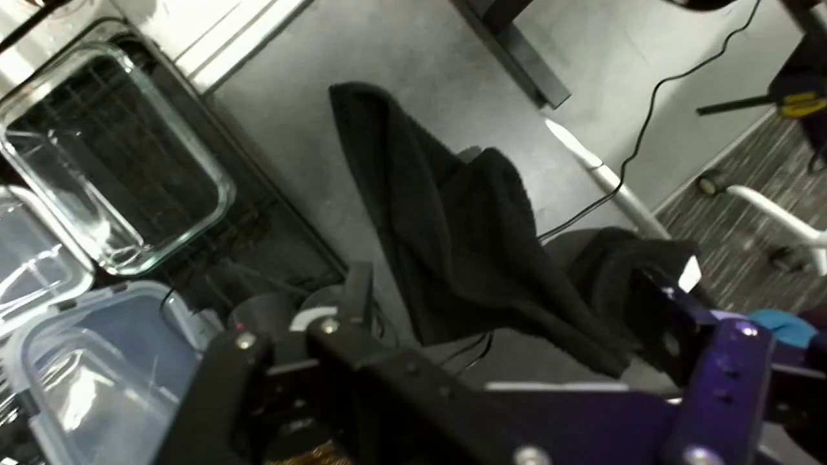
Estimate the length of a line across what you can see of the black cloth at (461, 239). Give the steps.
Real span ≈ 17.0 cm
Edge pixels: (396, 281), (527, 198)
Span in the image = √((527 - 396)² + (281 - 198)²) = 155 px
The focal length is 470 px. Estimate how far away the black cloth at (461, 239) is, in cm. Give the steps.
Depth = focal length · real span / span in the image = 470 · 17.0 / 155 = 51.5 cm
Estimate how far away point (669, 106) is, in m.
1.502
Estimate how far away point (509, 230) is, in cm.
44.5
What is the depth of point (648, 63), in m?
1.476
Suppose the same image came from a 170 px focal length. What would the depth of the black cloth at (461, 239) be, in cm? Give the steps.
Depth = focal length · real span / span in the image = 170 · 17.0 / 155 = 18.6 cm
